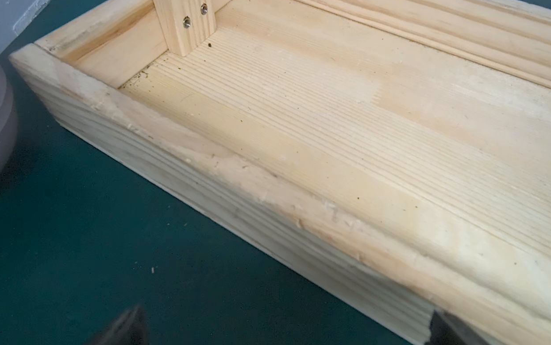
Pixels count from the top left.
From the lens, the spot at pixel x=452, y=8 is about twenty-two centimetres away.
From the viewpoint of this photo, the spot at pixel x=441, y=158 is nineteen centimetres away.
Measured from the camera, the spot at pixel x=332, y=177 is eighteen centimetres away.
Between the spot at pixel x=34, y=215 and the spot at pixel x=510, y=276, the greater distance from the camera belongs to the spot at pixel x=34, y=215.
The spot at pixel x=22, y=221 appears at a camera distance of eighteen centimetres.
